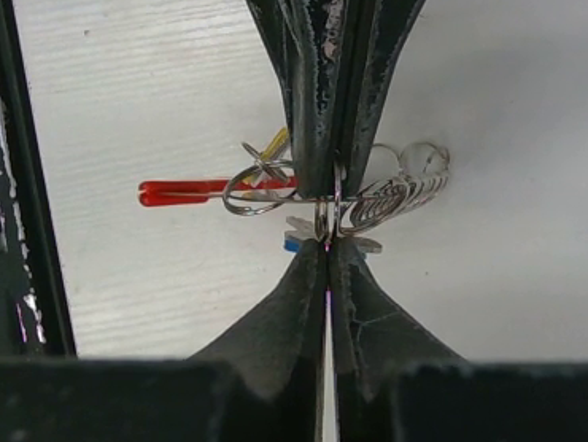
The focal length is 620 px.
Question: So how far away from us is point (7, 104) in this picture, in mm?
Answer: About 303 mm

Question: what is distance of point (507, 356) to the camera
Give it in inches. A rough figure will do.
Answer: About 12 in

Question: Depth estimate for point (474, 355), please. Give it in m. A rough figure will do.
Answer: About 0.30 m

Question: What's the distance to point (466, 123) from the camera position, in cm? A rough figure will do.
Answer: About 28 cm

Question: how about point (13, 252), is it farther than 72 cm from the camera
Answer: Nope

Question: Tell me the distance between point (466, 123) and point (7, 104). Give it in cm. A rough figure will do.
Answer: About 22 cm

